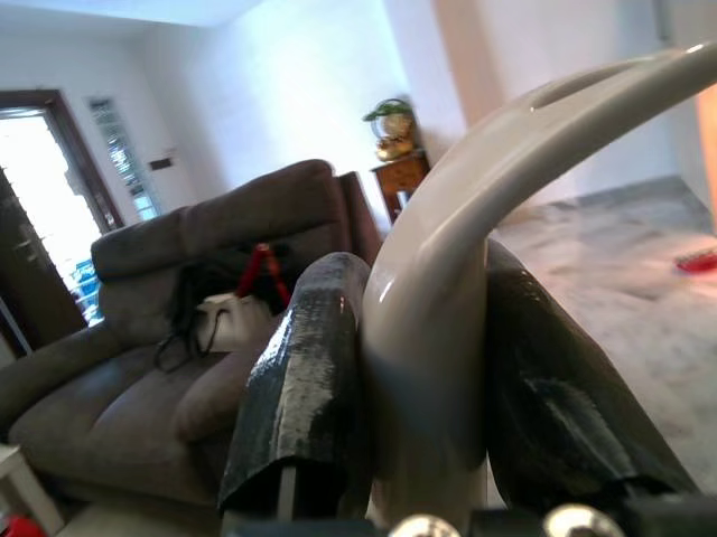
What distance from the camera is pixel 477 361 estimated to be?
65mm

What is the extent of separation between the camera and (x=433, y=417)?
68mm

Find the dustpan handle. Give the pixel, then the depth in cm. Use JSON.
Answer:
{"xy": [447, 291], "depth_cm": 6.1}

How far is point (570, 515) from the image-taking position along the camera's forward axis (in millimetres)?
70

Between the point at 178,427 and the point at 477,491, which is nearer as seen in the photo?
the point at 477,491

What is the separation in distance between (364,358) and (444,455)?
0.064ft

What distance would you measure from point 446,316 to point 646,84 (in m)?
0.068

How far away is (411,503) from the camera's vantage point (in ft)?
0.242

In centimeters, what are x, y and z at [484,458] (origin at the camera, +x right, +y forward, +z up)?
(2.0, 7.0, -3.0)

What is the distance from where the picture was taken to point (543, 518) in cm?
7.2

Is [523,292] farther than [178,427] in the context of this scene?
No

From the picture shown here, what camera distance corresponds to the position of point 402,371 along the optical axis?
0.066m

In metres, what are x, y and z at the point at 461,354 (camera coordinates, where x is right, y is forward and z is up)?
(0.015, 0.064, -0.013)

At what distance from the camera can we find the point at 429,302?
61mm

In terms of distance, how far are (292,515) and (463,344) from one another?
0.048 metres

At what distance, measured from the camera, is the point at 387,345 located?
65mm
